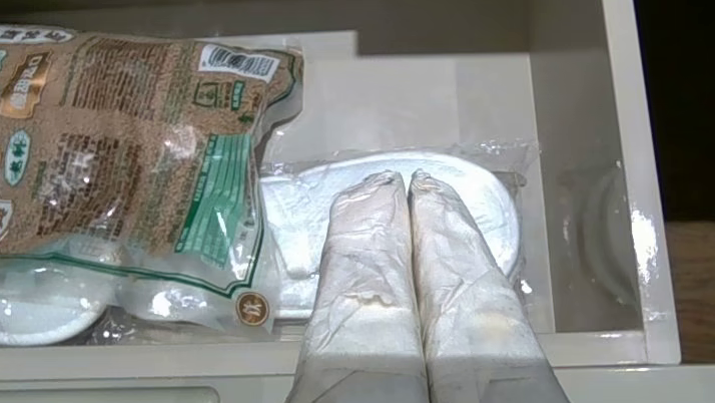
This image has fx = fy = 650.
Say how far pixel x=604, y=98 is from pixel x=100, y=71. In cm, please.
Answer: 33.0 cm
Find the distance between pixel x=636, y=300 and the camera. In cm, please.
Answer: 31.3 cm
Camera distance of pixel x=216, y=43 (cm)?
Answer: 47.3 cm
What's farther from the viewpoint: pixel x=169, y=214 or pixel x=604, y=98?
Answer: Pixel x=169, y=214
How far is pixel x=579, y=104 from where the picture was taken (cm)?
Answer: 38.2 cm
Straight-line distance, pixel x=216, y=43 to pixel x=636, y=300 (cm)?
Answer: 33.1 cm
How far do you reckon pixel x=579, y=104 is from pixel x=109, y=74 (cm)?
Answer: 31.3 cm
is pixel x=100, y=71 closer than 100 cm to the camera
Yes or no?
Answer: Yes
